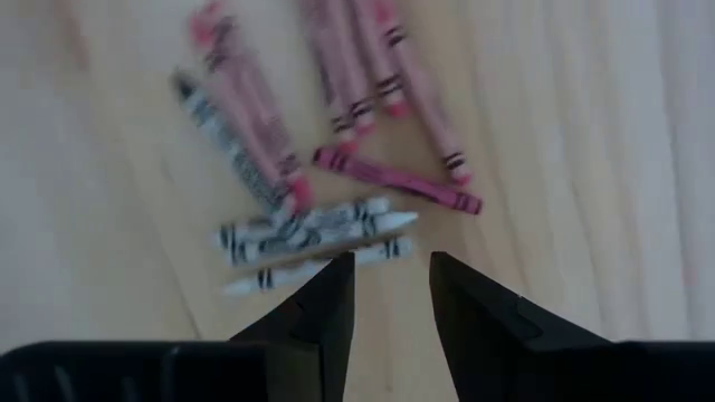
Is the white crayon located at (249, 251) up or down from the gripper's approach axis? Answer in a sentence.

To aim directly at the white crayon located at (249, 251), the end effector must shift, in its own frame, down.

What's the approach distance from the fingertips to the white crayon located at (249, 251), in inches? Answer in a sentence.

Moving straight along its axis, the tool tip reaches the level of the white crayon located at (249, 251) after 2.0 in.

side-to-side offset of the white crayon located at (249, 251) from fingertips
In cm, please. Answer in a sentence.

The arm's lateral step to align the jaws with the white crayon located at (249, 251) is 6.2 cm to the left.

